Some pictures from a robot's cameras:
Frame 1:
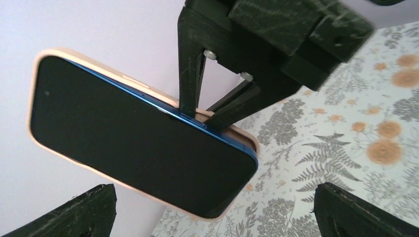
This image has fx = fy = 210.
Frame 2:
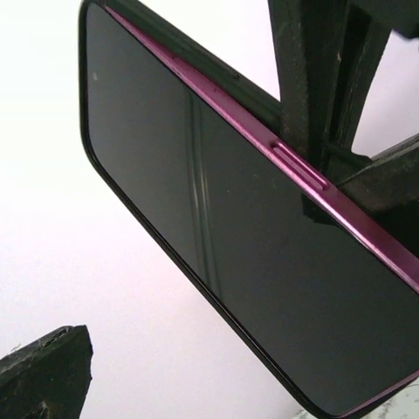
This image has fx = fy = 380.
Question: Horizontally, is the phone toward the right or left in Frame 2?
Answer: right

